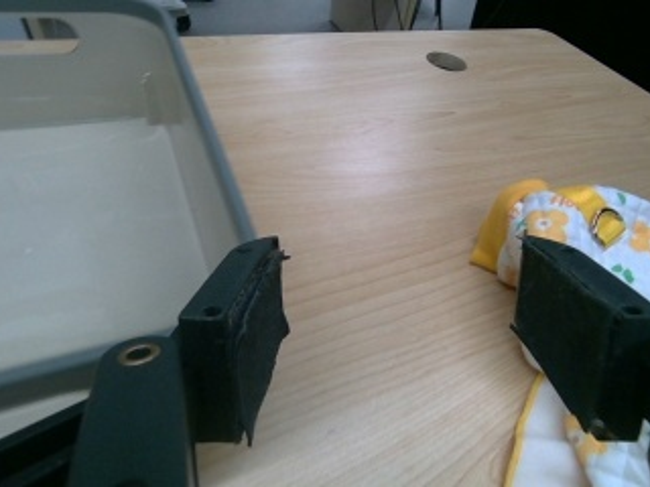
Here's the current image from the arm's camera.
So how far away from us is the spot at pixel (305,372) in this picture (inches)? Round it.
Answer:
About 9 in
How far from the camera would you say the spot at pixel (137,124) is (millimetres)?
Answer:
About 348 mm
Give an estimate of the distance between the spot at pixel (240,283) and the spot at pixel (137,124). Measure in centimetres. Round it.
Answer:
About 31 cm
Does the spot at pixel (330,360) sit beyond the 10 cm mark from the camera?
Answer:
Yep
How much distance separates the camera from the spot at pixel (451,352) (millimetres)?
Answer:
About 240 mm
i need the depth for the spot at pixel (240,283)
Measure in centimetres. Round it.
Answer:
About 8 cm
